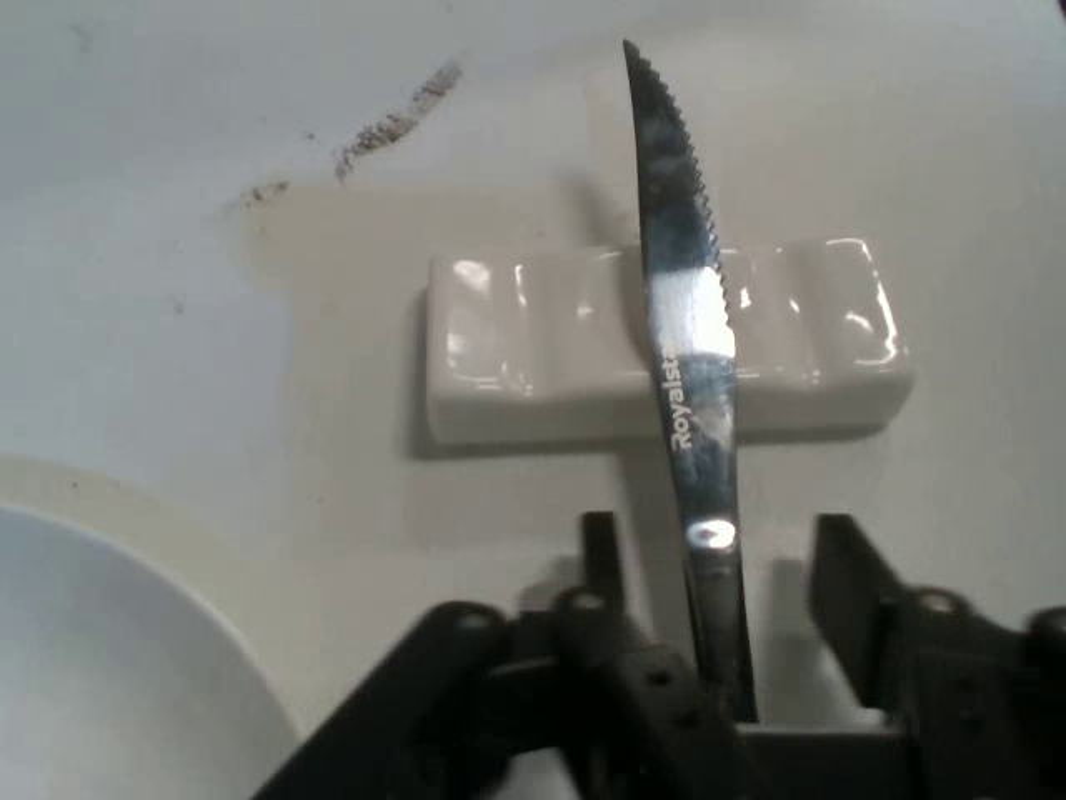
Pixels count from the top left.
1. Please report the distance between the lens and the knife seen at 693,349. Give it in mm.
211 millimetres
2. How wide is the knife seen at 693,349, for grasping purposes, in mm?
17 millimetres
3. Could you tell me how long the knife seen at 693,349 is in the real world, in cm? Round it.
13 centimetres
